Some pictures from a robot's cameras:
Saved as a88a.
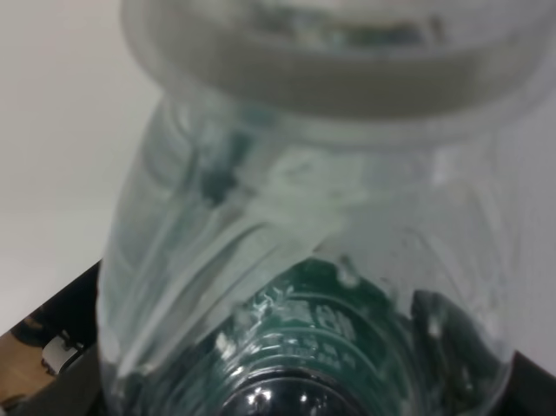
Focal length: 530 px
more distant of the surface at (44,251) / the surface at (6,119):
the surface at (44,251)
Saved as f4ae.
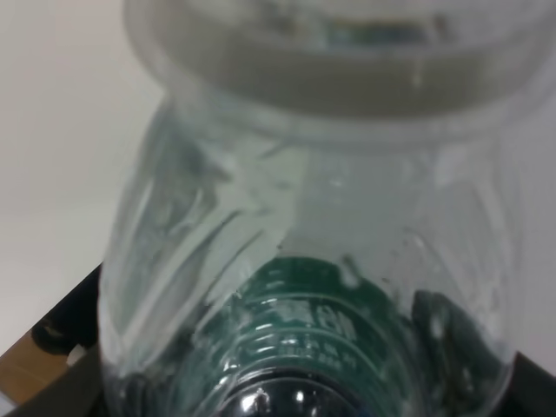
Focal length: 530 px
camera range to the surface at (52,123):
263 mm
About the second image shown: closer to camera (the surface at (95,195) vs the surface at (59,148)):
the surface at (59,148)
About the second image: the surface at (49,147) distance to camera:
273 mm
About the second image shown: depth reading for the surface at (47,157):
277 mm
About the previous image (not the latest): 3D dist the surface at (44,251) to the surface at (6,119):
120 mm
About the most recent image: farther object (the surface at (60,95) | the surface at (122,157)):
the surface at (122,157)
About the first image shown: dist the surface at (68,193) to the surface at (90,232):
56 mm
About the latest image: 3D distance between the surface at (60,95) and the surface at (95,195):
90 mm
